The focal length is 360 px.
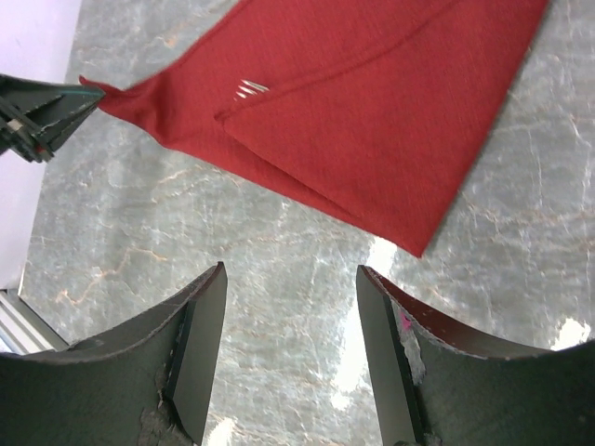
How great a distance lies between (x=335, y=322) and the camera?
30.0cm

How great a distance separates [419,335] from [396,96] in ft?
0.801

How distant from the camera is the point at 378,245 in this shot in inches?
11.26

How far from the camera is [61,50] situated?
60.5 centimetres

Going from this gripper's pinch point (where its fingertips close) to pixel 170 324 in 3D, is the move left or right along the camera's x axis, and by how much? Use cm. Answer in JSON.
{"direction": "left", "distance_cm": 2.9}

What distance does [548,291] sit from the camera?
8.84 inches

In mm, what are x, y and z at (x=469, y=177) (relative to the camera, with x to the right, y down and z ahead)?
(122, -33, 254)

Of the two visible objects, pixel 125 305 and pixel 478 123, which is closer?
pixel 478 123

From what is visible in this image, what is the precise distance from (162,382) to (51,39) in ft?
2.454

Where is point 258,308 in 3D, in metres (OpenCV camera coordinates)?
(-0.035, 0.080, 0.343)

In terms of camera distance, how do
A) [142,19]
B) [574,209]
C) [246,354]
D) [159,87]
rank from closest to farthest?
[574,209] < [246,354] < [159,87] < [142,19]

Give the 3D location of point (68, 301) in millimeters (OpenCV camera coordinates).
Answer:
(-334, 114, 529)

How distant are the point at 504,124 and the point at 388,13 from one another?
133mm

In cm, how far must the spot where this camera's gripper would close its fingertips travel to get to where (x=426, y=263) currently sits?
15.2

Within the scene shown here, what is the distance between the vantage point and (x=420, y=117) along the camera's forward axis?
270 millimetres

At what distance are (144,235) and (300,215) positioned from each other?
0.225m

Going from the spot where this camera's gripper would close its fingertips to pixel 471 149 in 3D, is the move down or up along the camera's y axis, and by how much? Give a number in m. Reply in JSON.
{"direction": "up", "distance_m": 0.072}

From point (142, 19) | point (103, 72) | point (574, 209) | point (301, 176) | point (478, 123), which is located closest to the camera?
point (574, 209)

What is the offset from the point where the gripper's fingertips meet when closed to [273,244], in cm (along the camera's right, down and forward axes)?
(-1.9, -0.1, 19.1)

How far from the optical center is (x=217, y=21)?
1.330ft

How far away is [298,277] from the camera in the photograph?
1.058 feet

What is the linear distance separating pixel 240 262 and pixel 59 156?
0.417m

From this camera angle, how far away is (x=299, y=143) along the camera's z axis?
325 millimetres

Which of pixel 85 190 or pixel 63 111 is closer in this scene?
pixel 63 111

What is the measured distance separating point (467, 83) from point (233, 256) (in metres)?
0.252

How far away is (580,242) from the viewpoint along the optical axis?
0.218m

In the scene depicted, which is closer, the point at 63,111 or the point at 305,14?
the point at 305,14
